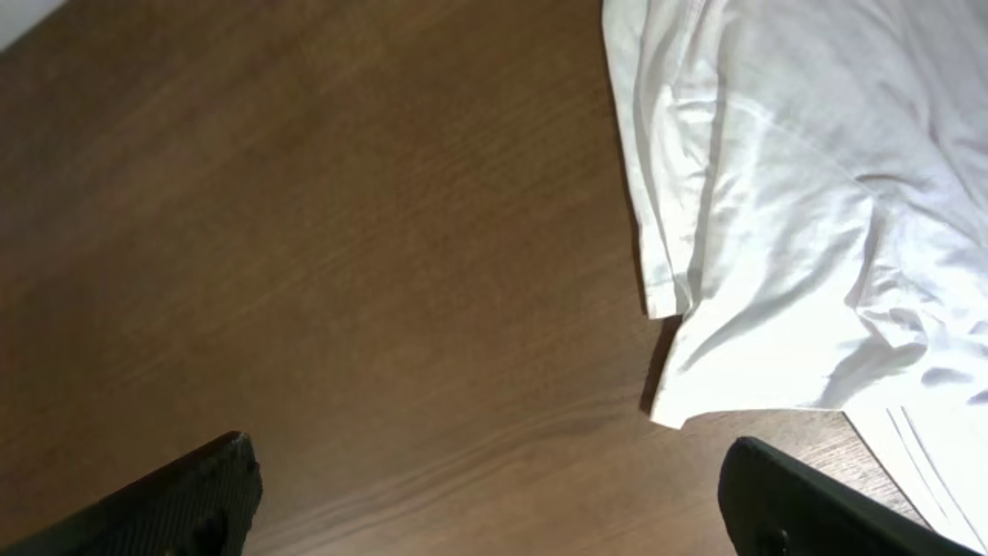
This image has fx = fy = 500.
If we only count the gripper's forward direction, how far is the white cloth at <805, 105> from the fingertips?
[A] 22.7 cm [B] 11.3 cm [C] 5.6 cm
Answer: A
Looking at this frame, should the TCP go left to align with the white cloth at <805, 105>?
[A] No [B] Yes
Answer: A
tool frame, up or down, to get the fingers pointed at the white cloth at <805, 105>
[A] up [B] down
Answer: A
